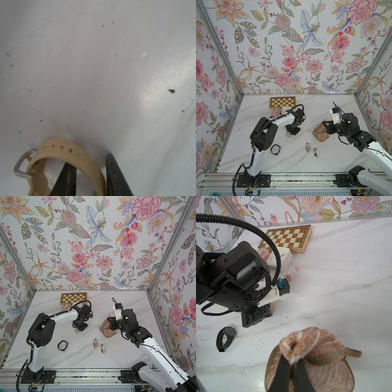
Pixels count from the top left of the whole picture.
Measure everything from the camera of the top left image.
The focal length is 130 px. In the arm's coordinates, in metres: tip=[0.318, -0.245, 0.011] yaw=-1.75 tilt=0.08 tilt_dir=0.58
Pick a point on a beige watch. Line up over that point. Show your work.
Beige watch: pixel (64, 147)
Spot straight below the gripper: (95, 163)
Gap right in the picture: about -0.020 m
Gap up in the picture: about 0.019 m
Picture right, in the arm's axes = (cos(yaw), sin(yaw)) = (cos(-1.75), sin(-1.75)) = (-0.178, -0.984)
Picture up, in the arm's axes = (-sin(yaw), cos(yaw)) = (0.984, -0.178)
Move = gap right * picture right + gap up * picture up = -0.020 * (-0.178, -0.984) + 0.019 * (0.984, -0.178) = (0.022, 0.016) m
New position = tip + move = (0.318, -0.245) + (0.022, 0.016) = (0.340, -0.229) m
Distance to move = sqrt(0.022^2 + 0.016^2) = 0.027 m
Lined up before moving (within 0.02 m)? 0.027 >= 0.02, so no
